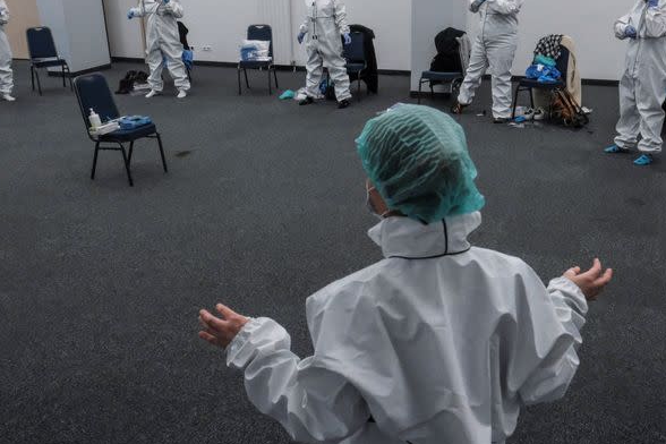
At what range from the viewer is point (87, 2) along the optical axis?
8.56 meters

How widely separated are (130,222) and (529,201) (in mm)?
2540

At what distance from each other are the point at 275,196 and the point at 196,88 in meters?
4.01

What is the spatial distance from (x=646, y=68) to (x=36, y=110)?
19.4 feet

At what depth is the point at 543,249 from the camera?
3.41 m

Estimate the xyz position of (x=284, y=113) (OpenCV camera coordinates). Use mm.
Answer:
(-497, -1131, 6627)

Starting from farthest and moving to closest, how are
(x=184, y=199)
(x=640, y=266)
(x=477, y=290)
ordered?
1. (x=184, y=199)
2. (x=640, y=266)
3. (x=477, y=290)

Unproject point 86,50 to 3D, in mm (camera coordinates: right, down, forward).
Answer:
(-3276, -2296, 8662)

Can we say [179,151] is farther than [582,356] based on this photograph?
Yes

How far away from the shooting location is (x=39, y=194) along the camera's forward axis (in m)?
4.48

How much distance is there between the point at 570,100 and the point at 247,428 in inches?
191

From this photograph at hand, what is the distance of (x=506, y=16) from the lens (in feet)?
19.5

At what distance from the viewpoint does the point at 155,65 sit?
7.39m

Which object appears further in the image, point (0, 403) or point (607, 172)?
point (607, 172)

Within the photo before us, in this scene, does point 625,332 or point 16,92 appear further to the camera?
point 16,92

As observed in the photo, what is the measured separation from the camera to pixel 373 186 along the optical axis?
1.05 meters

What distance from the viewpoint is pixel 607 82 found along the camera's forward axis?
7.43m

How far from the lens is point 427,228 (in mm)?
947

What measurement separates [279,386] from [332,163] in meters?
4.03

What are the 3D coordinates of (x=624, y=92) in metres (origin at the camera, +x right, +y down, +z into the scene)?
(2.31, -1.03, 4.82)

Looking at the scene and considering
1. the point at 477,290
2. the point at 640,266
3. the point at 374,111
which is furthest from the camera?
the point at 374,111

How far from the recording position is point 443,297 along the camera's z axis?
94 centimetres

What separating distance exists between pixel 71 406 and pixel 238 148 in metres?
3.34
